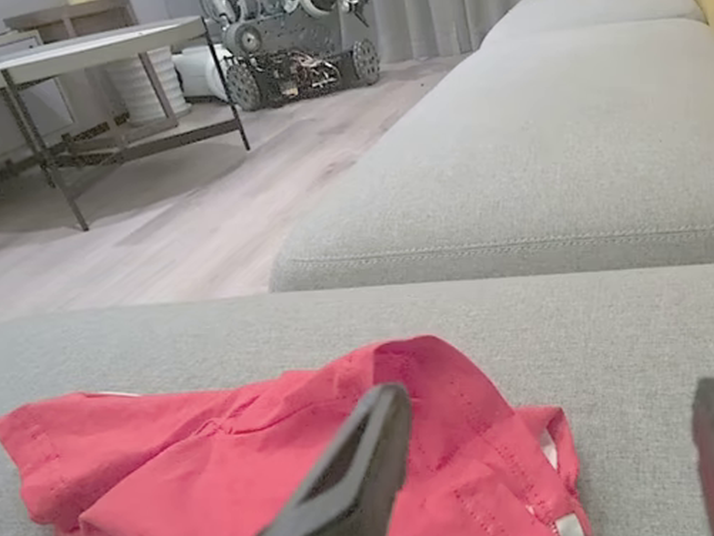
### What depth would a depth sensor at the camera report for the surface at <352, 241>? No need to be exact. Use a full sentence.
From where the picture was taken, the surface at <352, 241> is about 0.74 m away.

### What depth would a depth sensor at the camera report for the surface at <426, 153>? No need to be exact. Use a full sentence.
From where the picture was taken, the surface at <426, 153> is about 0.86 m away.

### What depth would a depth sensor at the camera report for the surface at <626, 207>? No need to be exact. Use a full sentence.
From where the picture was taken, the surface at <626, 207> is about 0.63 m away.

